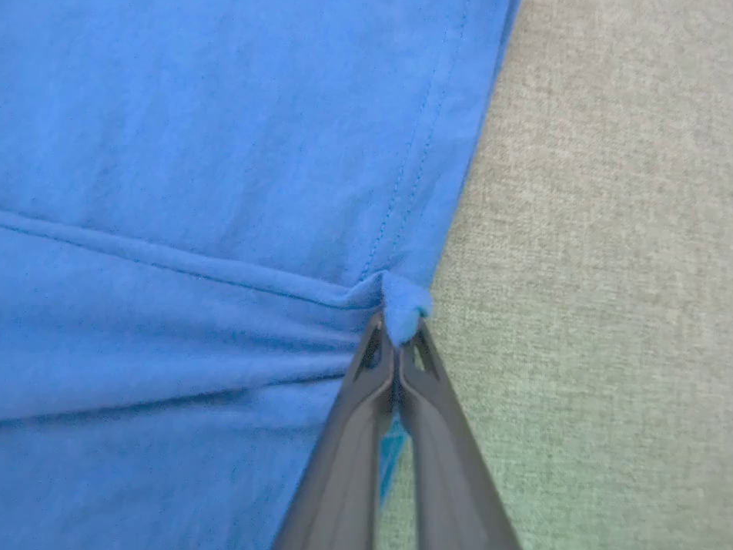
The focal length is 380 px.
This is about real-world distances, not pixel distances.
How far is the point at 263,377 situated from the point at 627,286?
105 millimetres

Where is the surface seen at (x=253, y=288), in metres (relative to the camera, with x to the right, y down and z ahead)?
(-0.029, 0.003, 0.100)

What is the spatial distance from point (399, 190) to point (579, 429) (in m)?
0.082

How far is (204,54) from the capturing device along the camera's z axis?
11.2 cm

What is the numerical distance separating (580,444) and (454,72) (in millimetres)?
113

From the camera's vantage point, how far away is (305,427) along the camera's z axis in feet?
0.310

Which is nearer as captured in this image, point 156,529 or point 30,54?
point 156,529

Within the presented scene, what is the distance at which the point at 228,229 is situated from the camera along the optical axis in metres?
0.103

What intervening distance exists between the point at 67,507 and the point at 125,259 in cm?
5.9

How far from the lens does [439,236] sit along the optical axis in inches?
4.04

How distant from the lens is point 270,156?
107mm

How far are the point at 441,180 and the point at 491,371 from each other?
0.178ft

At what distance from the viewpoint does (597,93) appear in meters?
0.119

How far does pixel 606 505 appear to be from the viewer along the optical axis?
9.6 centimetres

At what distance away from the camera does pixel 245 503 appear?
0.091m

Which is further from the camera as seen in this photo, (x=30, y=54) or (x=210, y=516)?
(x=30, y=54)

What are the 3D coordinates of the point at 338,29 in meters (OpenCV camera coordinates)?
(-0.009, -0.074, 0.114)

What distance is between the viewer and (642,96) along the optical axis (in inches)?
4.71

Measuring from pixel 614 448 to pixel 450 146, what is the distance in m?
0.096

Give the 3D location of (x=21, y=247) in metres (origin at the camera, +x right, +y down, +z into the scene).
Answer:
(-0.088, -0.007, 0.101)
